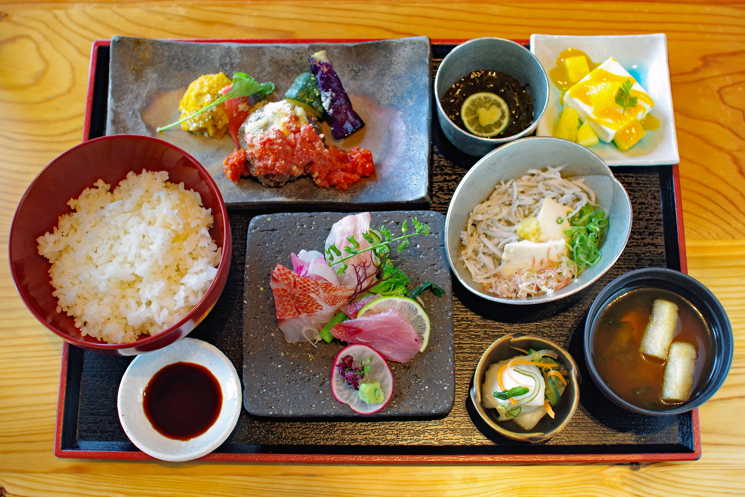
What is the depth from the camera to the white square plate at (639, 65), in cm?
59.7
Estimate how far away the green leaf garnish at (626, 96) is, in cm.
57.8
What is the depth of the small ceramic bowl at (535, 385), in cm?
53.2
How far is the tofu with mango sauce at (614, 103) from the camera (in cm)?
58.0
